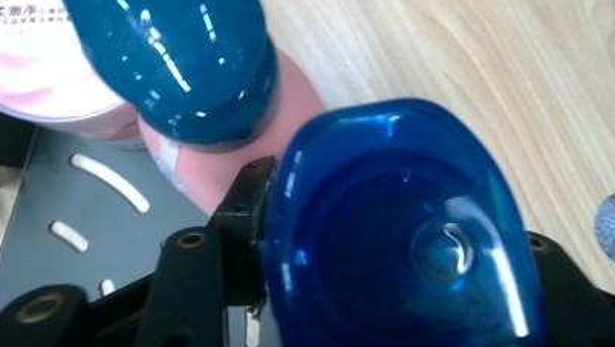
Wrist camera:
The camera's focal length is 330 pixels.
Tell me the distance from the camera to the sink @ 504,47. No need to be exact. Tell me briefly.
I can't find the sink in this picture.
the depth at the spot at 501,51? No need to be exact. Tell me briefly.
0.23 metres.
